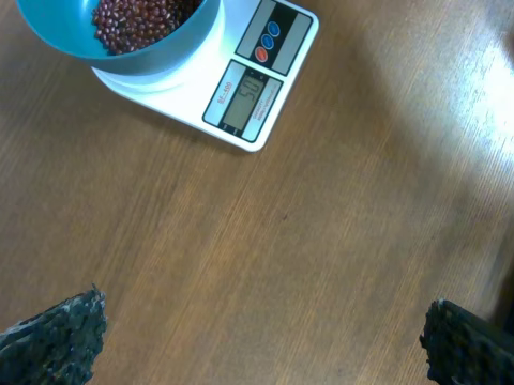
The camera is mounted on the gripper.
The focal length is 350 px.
- Say the move that gets the fingers lined up with the bowl at (57, 17). Answer in a sentence.
- To point right at the bowl at (57, 17), I need to shift 18.5cm to the left and 7.8cm up.
- Say the move that gets the fingers lined up with the scale at (223, 92). Answer in a sentence.
- To point right at the scale at (223, 92), I need to shift 4.5cm to the left and 1.3cm up.
- Say the move that gets the fingers lined up with the display at (250, 90). Answer in a sentence.
- To point right at the display at (250, 90), I need to shift 1.9cm to the left and 1.4cm up.
- If we only count the gripper's forward direction, how far is the display at (250, 90) from the fingertips? Answer in a sentence.
- In the gripper's forward direction, the gap from the tips to the display at (250, 90) measures 27.1cm.
